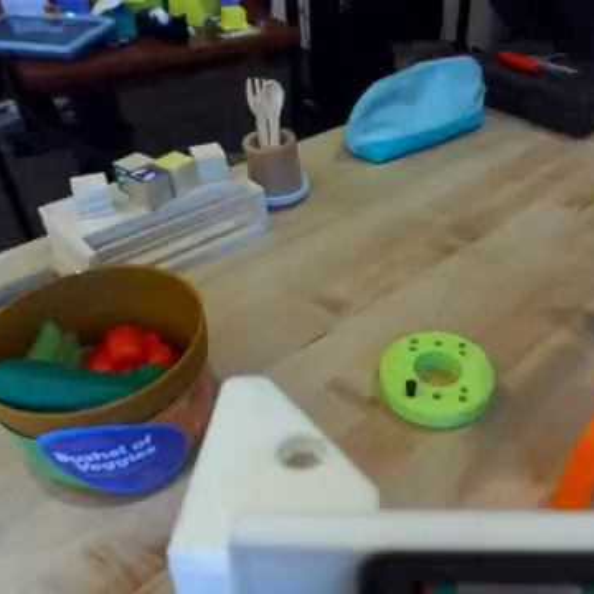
### How far is the blue pouch located at [418, 108] from me, looking through this camera in centimetres?
77.6 centimetres

### Teleop here, how wide is the blue pouch located at [418, 108] so I can set the jaws in centimetres?
9.9 centimetres

